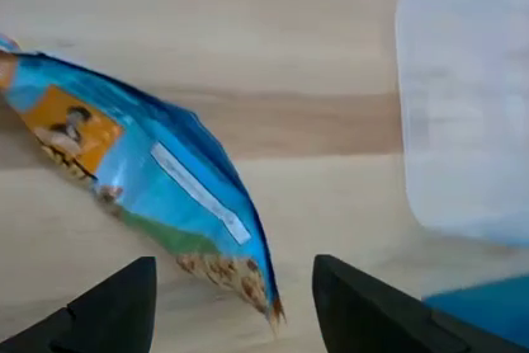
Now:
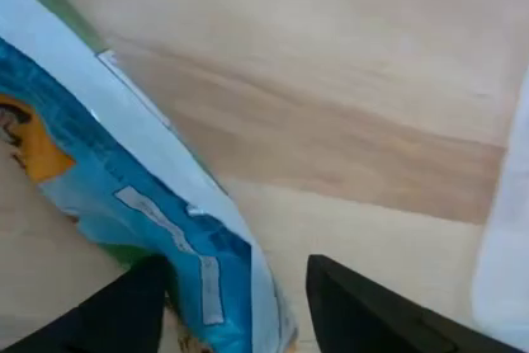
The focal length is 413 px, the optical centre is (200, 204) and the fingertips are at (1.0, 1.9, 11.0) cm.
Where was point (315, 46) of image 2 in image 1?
[234, 55]
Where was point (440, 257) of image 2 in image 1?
[377, 182]
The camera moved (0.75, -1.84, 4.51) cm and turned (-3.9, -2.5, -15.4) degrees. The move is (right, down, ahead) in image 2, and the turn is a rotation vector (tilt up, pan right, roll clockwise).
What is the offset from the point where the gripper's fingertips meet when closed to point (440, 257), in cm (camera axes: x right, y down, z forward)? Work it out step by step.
In image 1: (377, 182)
Lens distortion: small
Without the rotation = (377, 182) rotated by (3.9, 2.5, 15.4) degrees = (402, 205)
Disparity in y = 205 - 257 = -52 px
Pixels from centre = 205 - 204 = 1 px
Depth = (focal length * move down - pixels from centre * move ahead) / disparity = (413 * (-1.84) - 1 * 4.51) / (-52) = (-759.92 - 4.51) / (-52) = -764.43 / (-52) = 14.7 cm
Right of the camera = (x - centre x) * depth / focal length = (440 - 200) * 14.7 / 413 = 8.5 cm
Down from the camera = (y - centre y) * depth / focal length = (257 - 204) * 14.7 / 413 = 1.9 cm
Offset = (right, down, depth) - fingertips = (8.5, 1.9, 14.7) - (1.0, 1.9, 11.0) = (7.5, 0.0, 3.7) cm
If I closed now, would that point be between the fingertips? no
